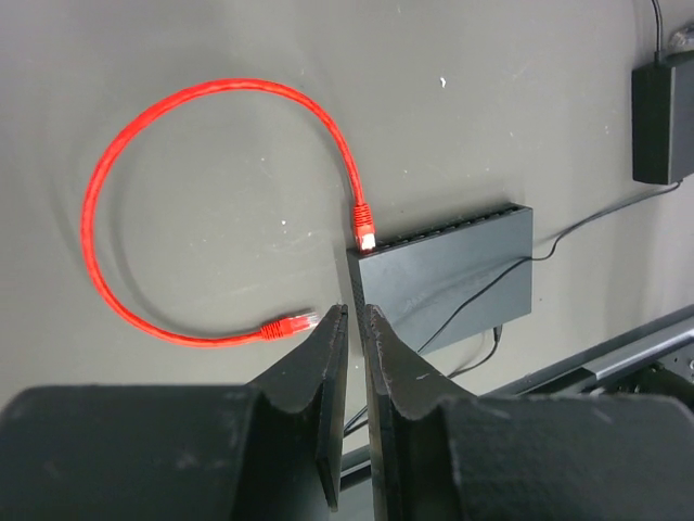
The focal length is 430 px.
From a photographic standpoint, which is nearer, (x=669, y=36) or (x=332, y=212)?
(x=332, y=212)

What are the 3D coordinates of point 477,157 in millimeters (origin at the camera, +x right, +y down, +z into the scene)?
(102, -84, 344)

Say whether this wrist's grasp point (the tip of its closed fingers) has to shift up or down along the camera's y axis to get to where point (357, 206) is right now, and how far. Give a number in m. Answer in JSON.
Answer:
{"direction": "up", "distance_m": 0.058}

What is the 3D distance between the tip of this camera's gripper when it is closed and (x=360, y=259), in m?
0.16

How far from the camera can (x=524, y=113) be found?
1.143ft

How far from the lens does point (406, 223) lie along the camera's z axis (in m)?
0.34

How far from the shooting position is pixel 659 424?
0.03 meters

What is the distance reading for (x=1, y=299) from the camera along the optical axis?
0.25 m

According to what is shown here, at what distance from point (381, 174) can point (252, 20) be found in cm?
13.1

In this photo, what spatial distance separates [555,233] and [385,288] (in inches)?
7.65

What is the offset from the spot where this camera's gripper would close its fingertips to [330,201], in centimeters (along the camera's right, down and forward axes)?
(-1.7, -6.3, 15.9)

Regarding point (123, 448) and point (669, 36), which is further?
point (669, 36)

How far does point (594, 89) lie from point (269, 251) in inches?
12.39

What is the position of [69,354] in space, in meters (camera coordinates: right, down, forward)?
(-0.184, 0.061, 0.273)

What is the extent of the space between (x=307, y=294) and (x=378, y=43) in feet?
0.61

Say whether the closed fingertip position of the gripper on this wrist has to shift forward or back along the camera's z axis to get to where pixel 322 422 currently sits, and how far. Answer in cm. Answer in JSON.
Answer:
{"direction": "back", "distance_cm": 7.9}

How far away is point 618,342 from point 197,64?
522 millimetres

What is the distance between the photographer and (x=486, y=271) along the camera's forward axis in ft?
1.16

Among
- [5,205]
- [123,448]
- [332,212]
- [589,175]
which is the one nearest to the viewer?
[123,448]

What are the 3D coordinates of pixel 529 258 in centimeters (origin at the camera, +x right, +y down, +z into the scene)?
(15.3, -0.2, 36.4)

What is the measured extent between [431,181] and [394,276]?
0.08 metres

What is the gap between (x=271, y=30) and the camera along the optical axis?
0.852 ft

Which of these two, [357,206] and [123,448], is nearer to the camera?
[123,448]

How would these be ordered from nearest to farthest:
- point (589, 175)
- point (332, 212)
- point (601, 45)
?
point (332, 212), point (601, 45), point (589, 175)

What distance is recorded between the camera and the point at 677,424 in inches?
1.25

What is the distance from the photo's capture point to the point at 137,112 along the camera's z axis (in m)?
0.25

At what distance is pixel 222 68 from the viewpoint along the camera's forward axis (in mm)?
256
